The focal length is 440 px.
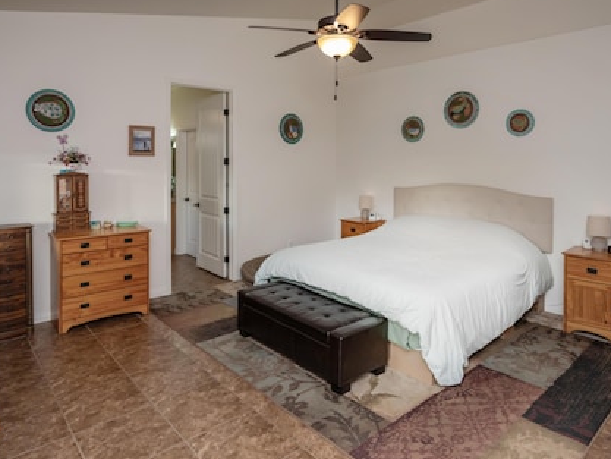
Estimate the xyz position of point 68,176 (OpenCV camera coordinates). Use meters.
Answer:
(-2.18, -0.48, 4.11)

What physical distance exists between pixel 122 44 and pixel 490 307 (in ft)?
13.8

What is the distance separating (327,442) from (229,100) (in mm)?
4282

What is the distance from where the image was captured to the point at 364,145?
6.12 metres

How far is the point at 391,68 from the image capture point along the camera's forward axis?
18.7 feet

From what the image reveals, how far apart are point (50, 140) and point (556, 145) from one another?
15.6 ft

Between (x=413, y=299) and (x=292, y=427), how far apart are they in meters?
1.08

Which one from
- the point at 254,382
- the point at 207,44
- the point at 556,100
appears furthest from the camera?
the point at 207,44

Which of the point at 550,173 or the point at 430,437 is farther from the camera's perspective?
the point at 550,173

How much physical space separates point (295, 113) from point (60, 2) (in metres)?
2.94

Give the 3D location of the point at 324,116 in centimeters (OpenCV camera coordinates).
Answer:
(28, -161, 637)

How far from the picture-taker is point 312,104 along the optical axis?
245 inches

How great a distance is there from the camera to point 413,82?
543 centimetres

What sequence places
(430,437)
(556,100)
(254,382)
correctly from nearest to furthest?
(430,437) → (254,382) → (556,100)

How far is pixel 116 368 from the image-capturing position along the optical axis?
3155 millimetres

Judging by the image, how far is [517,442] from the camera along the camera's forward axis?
2.28 metres

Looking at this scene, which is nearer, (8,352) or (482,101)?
(8,352)

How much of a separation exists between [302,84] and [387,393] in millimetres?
4491

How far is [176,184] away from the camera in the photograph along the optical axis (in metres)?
7.53

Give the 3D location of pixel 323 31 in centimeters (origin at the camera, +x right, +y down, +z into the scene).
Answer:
(13, -140, 317)

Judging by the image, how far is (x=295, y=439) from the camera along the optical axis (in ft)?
7.61

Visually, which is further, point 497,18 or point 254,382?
point 497,18

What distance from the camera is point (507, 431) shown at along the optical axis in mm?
2370
